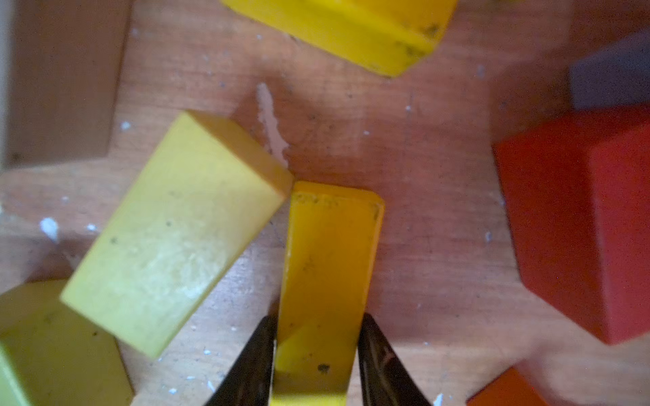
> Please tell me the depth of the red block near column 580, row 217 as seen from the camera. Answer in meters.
Roughly 0.061 m.
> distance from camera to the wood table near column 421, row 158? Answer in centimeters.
Around 8.3 cm.
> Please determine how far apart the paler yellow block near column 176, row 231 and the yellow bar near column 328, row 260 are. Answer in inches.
Approximately 1.7 in.
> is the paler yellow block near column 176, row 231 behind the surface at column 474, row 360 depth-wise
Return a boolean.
false
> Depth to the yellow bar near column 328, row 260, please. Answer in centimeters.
About 7.4 cm.
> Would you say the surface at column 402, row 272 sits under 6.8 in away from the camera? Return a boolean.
true
